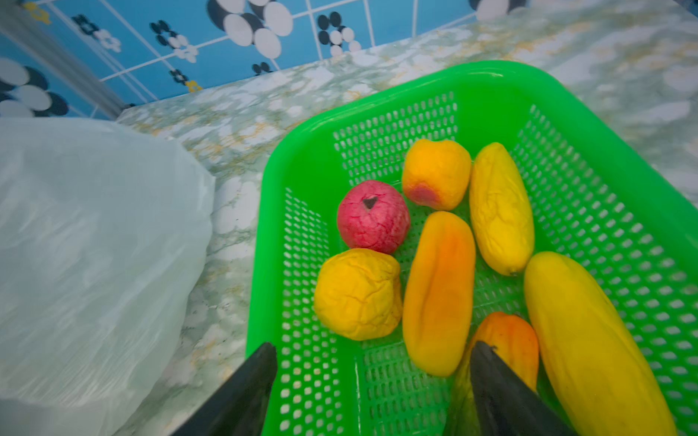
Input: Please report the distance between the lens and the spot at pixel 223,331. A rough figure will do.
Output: roughly 11 inches
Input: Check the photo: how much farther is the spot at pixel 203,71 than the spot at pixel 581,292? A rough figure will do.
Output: roughly 18 inches
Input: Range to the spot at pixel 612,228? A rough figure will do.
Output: roughly 6 inches
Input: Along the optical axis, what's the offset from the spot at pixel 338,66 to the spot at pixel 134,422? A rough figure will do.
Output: roughly -8 inches
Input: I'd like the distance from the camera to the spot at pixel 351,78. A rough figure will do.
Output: roughly 18 inches
